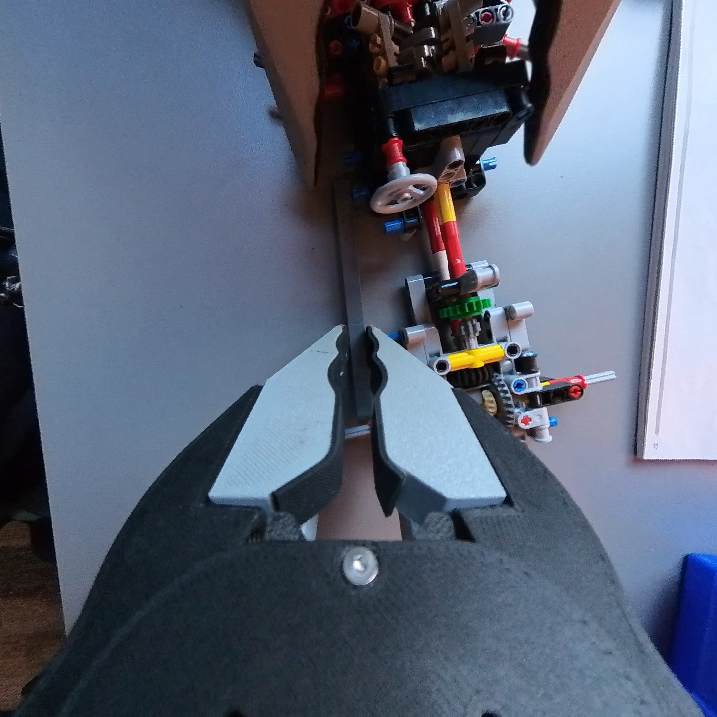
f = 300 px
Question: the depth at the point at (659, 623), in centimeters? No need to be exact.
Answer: 17 cm

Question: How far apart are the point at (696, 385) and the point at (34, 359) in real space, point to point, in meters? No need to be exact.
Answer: 0.34 m

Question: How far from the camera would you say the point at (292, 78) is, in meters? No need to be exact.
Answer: 0.10 m

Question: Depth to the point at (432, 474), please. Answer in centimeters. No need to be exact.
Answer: 7 cm

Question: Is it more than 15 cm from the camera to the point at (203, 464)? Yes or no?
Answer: No

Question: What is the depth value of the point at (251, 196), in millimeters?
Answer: 149 mm

